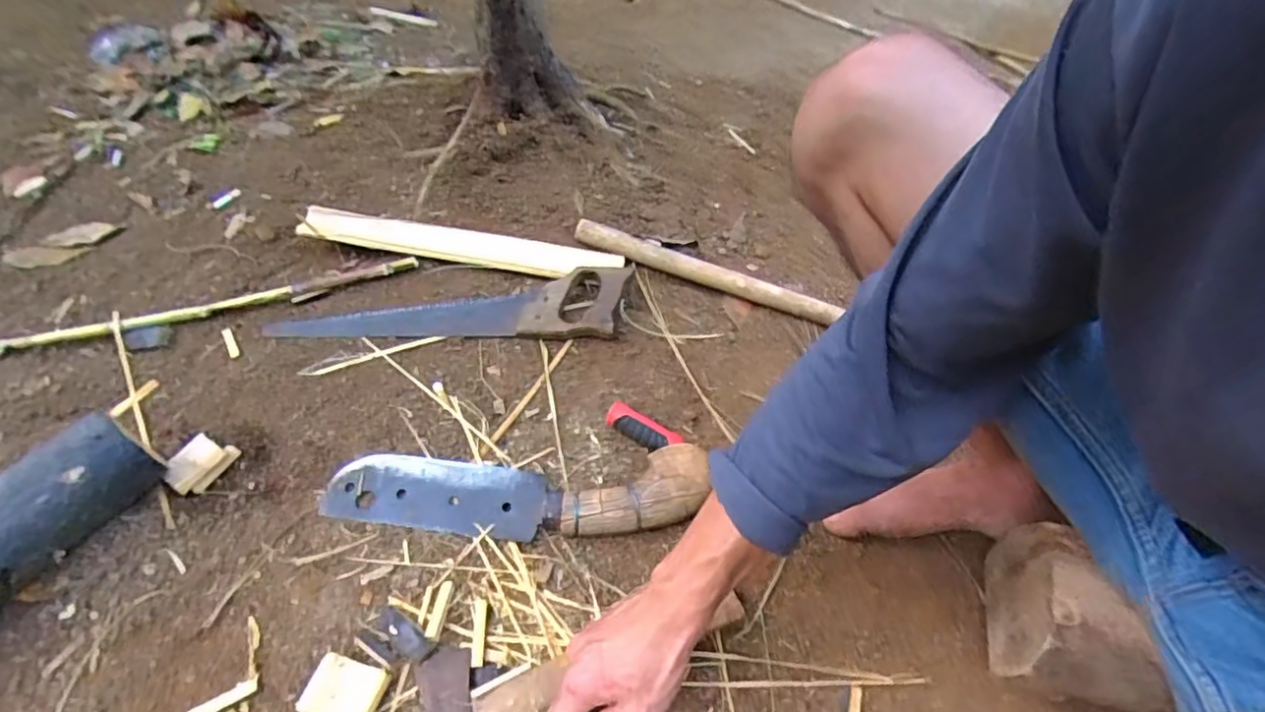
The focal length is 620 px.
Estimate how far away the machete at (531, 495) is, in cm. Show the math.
Edge pixels: (319, 502), (710, 490)
Physical size ≈ 38.0 cm
Size in the image = sqrt((710 - 319)^2 + (502 - 490)^2) = 391 px
Depth = focal length * physical size / size in the image = 620 * 38.0 / 391 = 60.3 cm
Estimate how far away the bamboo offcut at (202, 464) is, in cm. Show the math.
Edge pixels: (180, 495), (230, 445)
Physical size ≈ 7.1 cm
Size in the image = sqrt((230 - 180)^2 + (495 - 445)^2) = 71 px
Depth = focal length * physical size / size in the image = 620 * 7.1 / 71 = 62.0 cm
